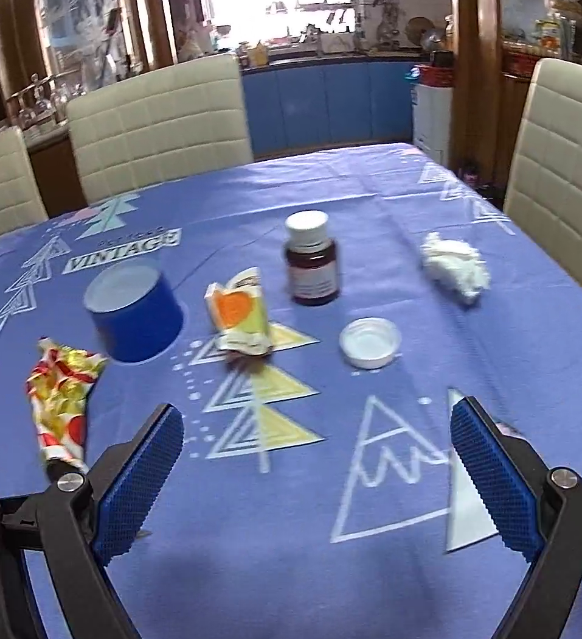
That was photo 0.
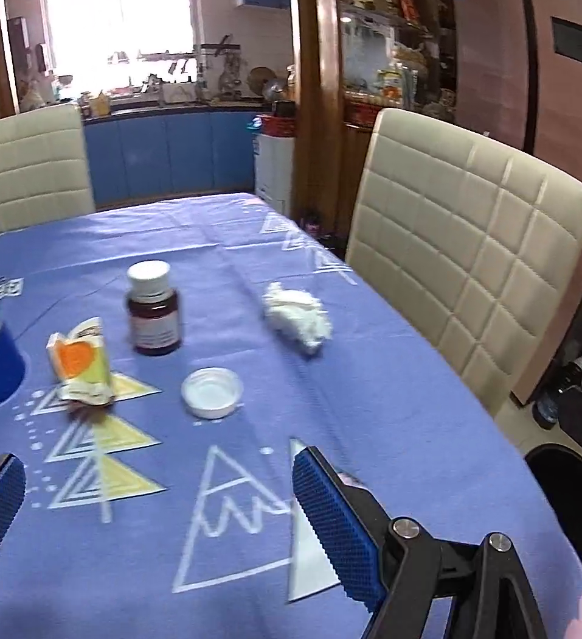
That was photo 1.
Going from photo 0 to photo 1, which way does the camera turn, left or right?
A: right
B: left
A
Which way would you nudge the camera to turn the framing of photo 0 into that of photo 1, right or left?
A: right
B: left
A
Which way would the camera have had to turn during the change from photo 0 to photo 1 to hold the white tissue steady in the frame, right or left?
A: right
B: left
B
